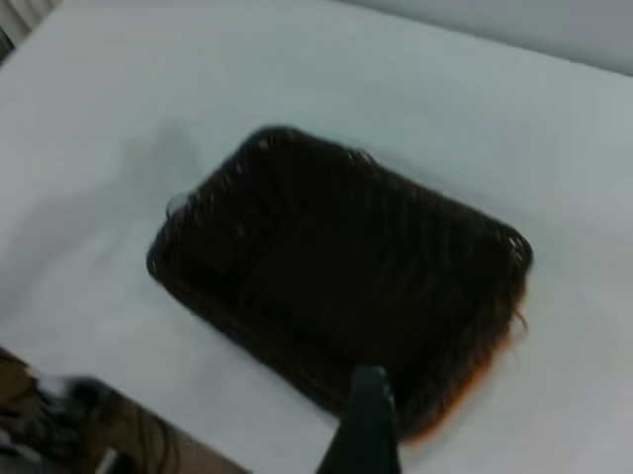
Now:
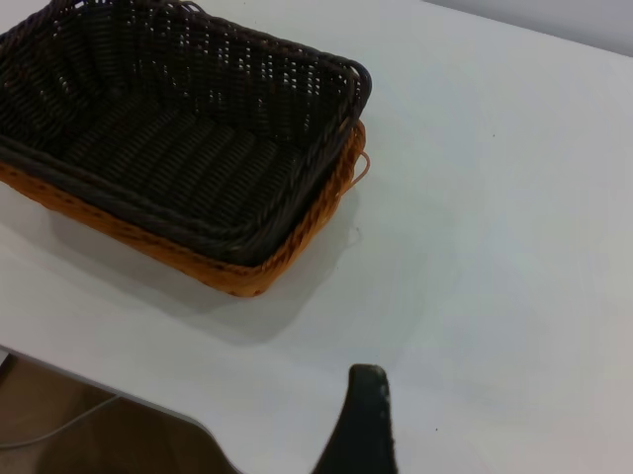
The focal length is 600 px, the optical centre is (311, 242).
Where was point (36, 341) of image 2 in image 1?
[226, 451]
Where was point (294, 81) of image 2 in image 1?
[455, 232]
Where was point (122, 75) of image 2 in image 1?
[300, 194]
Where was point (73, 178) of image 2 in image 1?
[255, 345]
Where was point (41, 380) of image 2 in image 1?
hidden
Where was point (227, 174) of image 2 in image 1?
[390, 301]
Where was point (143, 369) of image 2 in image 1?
out of view
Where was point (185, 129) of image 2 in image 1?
[354, 250]
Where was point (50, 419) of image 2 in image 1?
hidden
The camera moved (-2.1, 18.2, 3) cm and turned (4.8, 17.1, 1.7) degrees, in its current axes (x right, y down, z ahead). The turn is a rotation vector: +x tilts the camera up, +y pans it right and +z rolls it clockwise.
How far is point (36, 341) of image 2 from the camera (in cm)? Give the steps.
In image 1: (226, 451)
Lens distortion: small
Corrected for the turn = (226, 451) rotated by (-4.8, -17.1, -1.7) degrees = (30, 538)
Shift in y = 538 - 341 = 197 px
Pixels from centre = 538 - 242 = 296 px
Depth = (focal length · move down - pixels from centre · move ahead) / shift = (600 · 18.2 - 296 · 3) / 197 = (10920 - 888) / 197 = 10032 / 197 = 50.9 cm
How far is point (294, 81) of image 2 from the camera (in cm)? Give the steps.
In image 1: (455, 232)
Lens distortion: small
Corrected for the turn = (455, 232) rotated by (-4.8, -17.1, -1.7) degrees = (274, 281)
Shift in y = 281 - 81 = 200 px
Pixels from centre = 281 - 242 = 39 px
Depth = (focal length · move down - pixels from centre · move ahead) / shift = (600 · 18.2 - 39 · 3) / 200 = (10920 - 117) / 200 = 10803 / 200 = 54.0 cm
